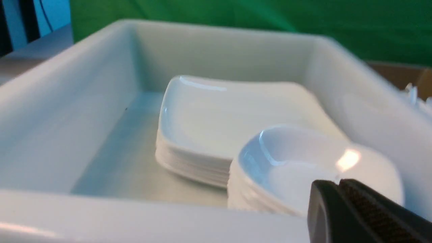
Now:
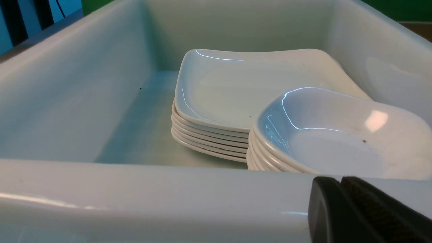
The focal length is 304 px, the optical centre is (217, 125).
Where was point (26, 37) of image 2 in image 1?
[11, 49]
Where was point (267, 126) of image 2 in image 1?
[247, 160]
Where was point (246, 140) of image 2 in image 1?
[227, 169]
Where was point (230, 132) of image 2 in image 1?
[212, 161]
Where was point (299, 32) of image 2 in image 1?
[281, 66]
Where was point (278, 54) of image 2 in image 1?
[260, 85]
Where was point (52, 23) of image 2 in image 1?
[39, 37]
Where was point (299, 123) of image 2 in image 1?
[277, 157]
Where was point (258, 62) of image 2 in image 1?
[241, 92]
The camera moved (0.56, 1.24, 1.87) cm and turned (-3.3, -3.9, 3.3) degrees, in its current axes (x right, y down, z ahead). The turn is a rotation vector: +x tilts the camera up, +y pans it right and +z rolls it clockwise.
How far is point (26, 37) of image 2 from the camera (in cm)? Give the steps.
Match in image 1: (11, 49)
Lens distortion: small
Corrected for the turn = (11, 49) rotated by (3.3, 3.9, -3.3) degrees = (33, 45)
Disparity in y = 45 - 37 = 8 px, too small to triangulate
Estimated depth ≈ 90.9 cm
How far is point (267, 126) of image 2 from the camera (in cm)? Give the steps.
Match in image 1: (247, 160)
Lens distortion: small
Corrected for the turn = (247, 160) rotated by (3.3, 3.9, -3.3) degrees = (269, 140)
Disparity in y = 140 - 126 = 14 px
Pixels from centre = 140 - 125 = 15 px
Depth = (focal length * move down - pixels from centre * move ahead) / disparity = (304 * 1.24 - 15 * 1.87) / 14 = (376.96 - 28.05) / 14 = 348.91 / 14 = 24.9 cm
